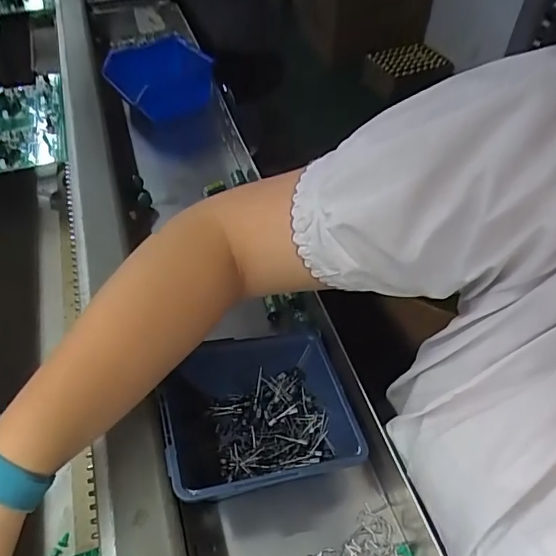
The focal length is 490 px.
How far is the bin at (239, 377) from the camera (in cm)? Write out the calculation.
Opposite edges: (165, 460), (353, 413)
Actual size ~ 15.0 cm
Size in the image = sqrt((353 - 165)**2 + (460 - 413)**2) = 194 px
Distance = focal length * actual size / size in the image = 490 * 15.0 / 194 = 37.9 cm
